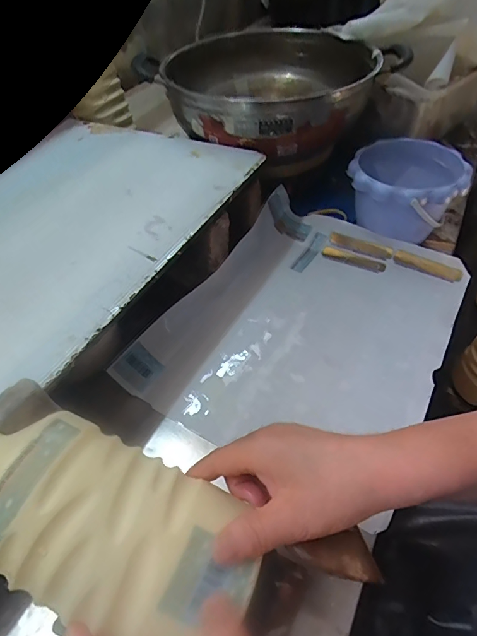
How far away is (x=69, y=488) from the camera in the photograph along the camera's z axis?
241mm

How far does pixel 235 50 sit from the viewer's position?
0.653 m

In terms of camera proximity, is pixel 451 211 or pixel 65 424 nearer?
pixel 65 424

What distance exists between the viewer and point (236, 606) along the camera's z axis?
227 mm

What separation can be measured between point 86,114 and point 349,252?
1.663 feet

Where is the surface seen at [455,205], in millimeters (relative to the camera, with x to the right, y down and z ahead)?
(355, -184, 650)

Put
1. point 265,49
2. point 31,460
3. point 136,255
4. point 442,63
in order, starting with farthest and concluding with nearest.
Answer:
point 265,49, point 442,63, point 136,255, point 31,460

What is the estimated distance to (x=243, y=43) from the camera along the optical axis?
64.9 cm

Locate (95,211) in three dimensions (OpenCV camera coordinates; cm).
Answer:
(-17.5, -13.0, 48.6)

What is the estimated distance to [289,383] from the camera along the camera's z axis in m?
0.450

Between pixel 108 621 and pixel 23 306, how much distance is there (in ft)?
0.912

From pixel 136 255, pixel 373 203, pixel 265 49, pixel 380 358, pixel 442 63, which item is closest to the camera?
pixel 136 255

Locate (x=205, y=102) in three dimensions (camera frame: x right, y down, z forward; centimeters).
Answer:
(-4.4, -28.4, 52.3)

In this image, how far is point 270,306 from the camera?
51.7 cm

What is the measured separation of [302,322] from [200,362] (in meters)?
0.138

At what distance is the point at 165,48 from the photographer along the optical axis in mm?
1134

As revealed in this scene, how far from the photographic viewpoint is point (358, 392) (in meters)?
0.441

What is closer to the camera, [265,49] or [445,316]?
[445,316]

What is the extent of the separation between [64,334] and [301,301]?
0.301m

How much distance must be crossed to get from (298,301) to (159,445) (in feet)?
0.834

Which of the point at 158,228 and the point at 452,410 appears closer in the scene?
the point at 158,228

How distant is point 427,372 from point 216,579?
0.331 meters

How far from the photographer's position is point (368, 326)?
19.89 inches
